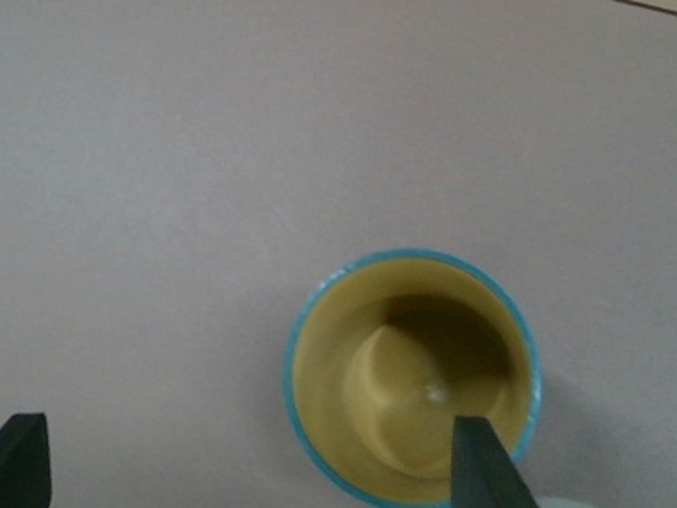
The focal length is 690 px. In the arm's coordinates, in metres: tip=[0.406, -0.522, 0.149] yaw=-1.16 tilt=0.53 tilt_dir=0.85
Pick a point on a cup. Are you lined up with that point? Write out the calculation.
Cup: pixel (407, 343)
Spot straight below the gripper: (308, 459)
Gap right in the picture ≈ 0.026 m
Gap up in the picture ≈ 0.051 m
Picture right, in the arm's axes = (cos(yaw), sin(yaw)) = (cos(-1.16), sin(-1.16)) = (0.399, -0.917)
Picture up, in the arm's axes = (-sin(yaw), cos(yaw)) = (0.917, 0.399)
Move = gap right × picture right + gap up × picture up = 0.026 × (0.399, -0.917) + 0.051 × (0.917, 0.399) = (0.057, -0.003) m
New position = tip + move = (0.406, -0.522) + (0.057, -0.003) = (0.463, -0.525) m
Length of the move = √(0.057² + (-0.003)²) = 0.057 m
Lined up (within 0.02 m)? 0.057 ≥ 0.02, so no
